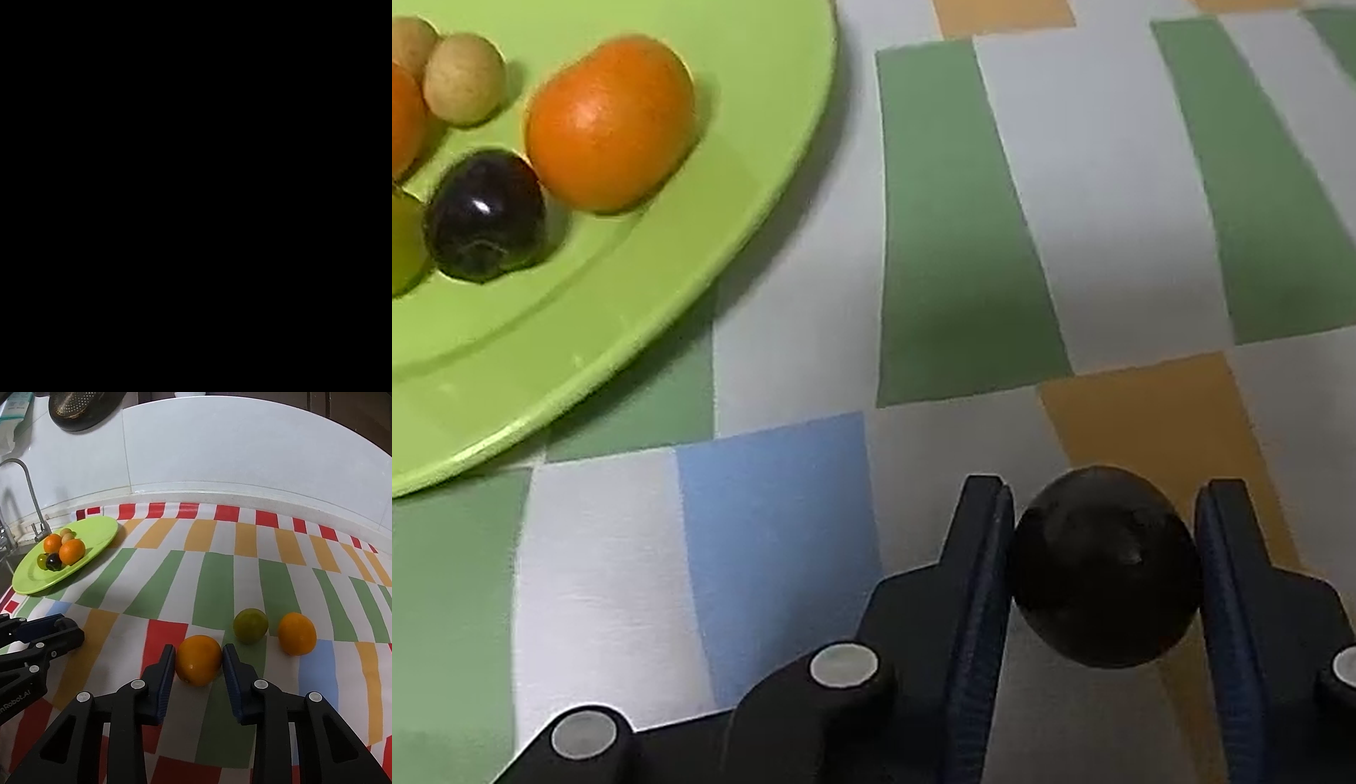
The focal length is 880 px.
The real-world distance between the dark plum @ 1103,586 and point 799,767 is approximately 5.0 cm.
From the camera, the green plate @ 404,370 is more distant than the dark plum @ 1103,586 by 7.4 cm.
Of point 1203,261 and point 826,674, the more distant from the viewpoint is point 1203,261.
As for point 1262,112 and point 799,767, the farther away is point 1262,112.
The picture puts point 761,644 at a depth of 14.2 cm.
